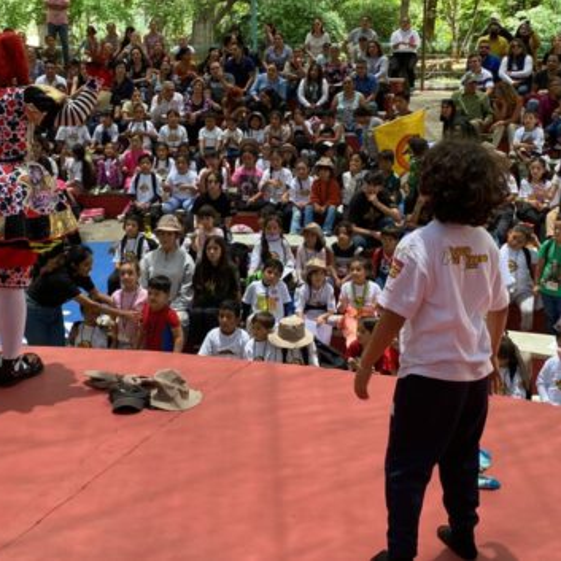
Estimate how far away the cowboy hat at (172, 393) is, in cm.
427.7
